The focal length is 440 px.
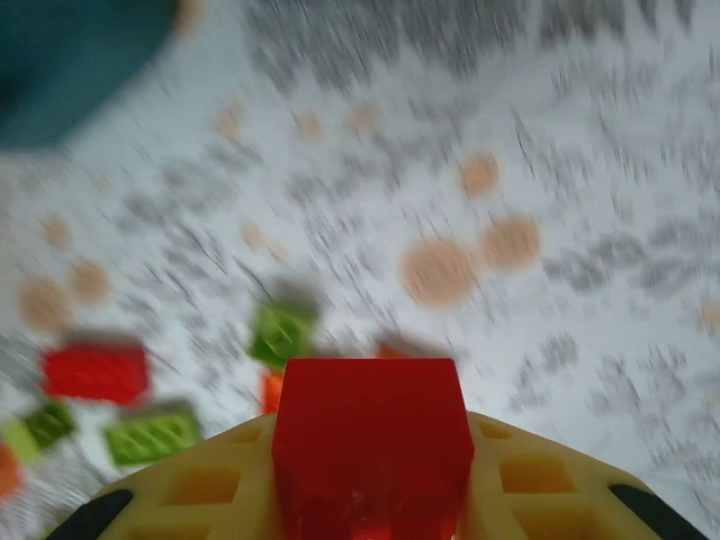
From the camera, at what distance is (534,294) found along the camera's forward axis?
229 millimetres

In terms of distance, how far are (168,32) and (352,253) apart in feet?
0.506

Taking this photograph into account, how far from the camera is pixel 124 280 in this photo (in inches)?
10.82

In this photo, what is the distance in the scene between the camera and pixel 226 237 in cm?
25.6

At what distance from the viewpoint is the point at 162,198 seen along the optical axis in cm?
25.9

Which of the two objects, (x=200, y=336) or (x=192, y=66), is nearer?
(x=192, y=66)

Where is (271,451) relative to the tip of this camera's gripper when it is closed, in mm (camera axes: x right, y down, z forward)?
(-16, -6, -22)

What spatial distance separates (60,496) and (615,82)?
443 mm

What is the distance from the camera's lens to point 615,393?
23.1 cm

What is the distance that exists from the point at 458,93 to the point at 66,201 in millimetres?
243

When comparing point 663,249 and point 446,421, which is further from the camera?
point 663,249

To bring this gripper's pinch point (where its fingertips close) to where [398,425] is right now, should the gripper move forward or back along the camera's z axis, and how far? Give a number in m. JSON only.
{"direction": "back", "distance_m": 0.024}

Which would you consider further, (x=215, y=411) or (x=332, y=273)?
(x=215, y=411)

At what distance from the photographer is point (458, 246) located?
0.232 m

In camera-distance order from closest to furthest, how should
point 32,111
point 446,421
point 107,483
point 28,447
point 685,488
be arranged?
point 446,421 < point 32,111 < point 685,488 < point 28,447 < point 107,483

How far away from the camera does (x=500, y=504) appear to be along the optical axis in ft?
0.191

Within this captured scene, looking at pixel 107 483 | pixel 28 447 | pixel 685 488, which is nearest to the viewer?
pixel 685 488

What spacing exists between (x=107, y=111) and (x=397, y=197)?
0.173 metres

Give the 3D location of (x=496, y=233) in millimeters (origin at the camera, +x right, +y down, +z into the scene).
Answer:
(69, -19, 227)

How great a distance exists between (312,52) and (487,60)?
0.293ft

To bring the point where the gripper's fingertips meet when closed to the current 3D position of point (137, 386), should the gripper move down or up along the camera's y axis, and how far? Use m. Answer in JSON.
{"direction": "down", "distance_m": 0.037}

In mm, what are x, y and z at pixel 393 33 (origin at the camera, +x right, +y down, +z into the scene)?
(15, -118, 218)

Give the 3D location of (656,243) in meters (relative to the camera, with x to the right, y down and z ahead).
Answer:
(0.144, -0.013, 0.214)

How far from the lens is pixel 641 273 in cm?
21.8

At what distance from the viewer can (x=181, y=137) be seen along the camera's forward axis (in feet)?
0.819

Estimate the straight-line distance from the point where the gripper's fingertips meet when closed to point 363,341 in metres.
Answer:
0.159

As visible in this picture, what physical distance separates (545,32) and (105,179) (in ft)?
0.840
